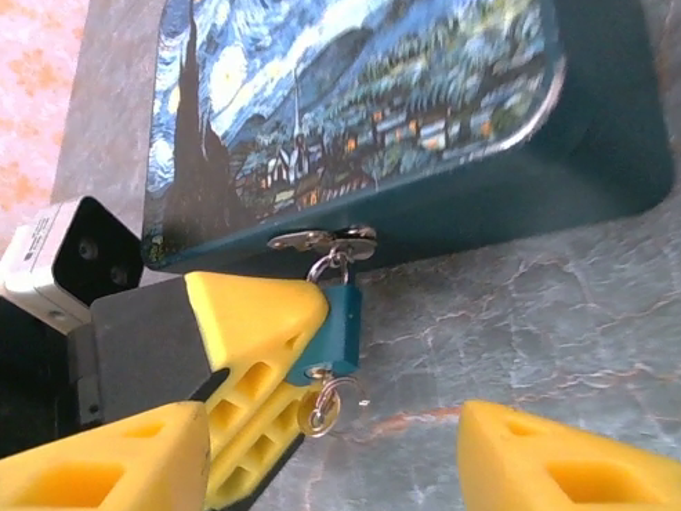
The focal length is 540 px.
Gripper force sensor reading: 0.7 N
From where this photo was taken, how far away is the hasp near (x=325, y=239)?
It's roughly 15.2 centimetres from the lens.
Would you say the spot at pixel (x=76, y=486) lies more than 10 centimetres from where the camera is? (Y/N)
N
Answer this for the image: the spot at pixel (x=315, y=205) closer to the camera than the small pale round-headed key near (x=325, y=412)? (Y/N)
Y
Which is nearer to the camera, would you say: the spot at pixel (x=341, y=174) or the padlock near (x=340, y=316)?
The spot at pixel (x=341, y=174) is in front.
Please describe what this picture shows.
The picture shows a dark teal box decorated with a swirling night-sky painting, with a padlock hanging from its clasp and yellow gripper fingers nearby, on a grey, veined surface.
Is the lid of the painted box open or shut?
The lid of the painted box is shut.
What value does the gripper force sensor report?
The gripper force sensor reports 0.7 N.
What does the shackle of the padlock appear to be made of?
The shackle appears to be made of metal.
